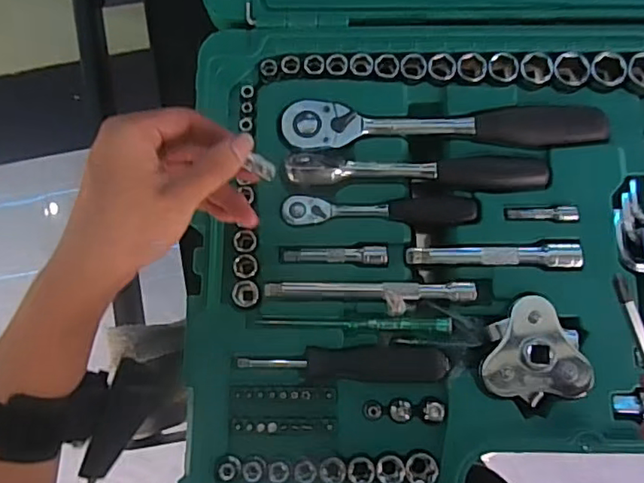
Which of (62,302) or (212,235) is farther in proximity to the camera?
(212,235)

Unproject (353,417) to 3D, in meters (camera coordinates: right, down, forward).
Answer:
(0.022, 0.126, 0.402)

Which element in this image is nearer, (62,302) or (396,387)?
(62,302)

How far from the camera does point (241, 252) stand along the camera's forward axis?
417 mm

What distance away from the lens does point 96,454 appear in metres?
0.34

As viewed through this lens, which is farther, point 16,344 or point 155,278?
point 155,278

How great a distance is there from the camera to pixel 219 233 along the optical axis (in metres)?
0.42

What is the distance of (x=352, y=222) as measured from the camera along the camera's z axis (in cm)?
42.2

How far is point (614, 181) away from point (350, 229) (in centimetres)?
20.0

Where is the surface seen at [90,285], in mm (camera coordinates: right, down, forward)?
(-125, 24, 304)

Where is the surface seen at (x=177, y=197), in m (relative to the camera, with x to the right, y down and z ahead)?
(-0.080, -0.024, 0.310)

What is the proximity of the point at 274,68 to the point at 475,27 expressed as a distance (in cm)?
16.4

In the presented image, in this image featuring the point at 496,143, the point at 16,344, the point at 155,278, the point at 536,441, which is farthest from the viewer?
the point at 155,278

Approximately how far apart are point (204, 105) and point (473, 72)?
213 millimetres

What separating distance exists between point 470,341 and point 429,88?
0.649 ft

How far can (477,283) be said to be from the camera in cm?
41.2

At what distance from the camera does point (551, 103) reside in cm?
44.4

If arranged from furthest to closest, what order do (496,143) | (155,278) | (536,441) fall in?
(155,278) > (496,143) > (536,441)

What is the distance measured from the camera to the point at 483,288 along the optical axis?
1.348ft

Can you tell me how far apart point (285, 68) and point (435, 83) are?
119 mm

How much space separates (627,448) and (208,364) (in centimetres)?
29.2

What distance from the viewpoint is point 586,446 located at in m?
0.39

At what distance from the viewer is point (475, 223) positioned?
0.42 meters
